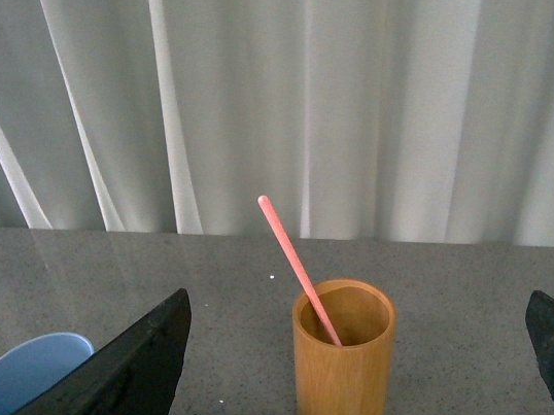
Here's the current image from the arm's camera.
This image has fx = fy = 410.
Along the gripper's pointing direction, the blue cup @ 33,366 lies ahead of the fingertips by 0.145 m.
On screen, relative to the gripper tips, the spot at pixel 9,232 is higher.
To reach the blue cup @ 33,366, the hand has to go left.
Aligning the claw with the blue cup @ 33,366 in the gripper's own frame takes 0.239 m left and 0.205 m down.
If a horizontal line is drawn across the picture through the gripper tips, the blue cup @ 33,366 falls below it.
